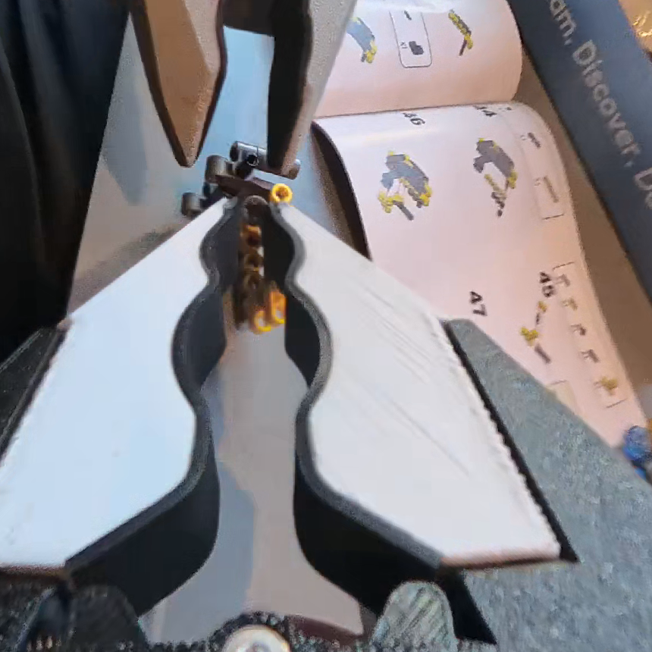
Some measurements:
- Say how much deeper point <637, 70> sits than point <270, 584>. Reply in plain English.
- Roughly 0.086 m.
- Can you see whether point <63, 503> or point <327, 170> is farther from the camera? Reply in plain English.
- I think point <327, 170>.
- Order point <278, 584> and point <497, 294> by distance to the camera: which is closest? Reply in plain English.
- Point <278, 584> sits closer.
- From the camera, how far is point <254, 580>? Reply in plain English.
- That's 0.217 m.
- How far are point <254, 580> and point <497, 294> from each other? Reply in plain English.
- ~0.164 m
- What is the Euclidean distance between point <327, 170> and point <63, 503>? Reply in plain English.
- Looks like 0.223 m.
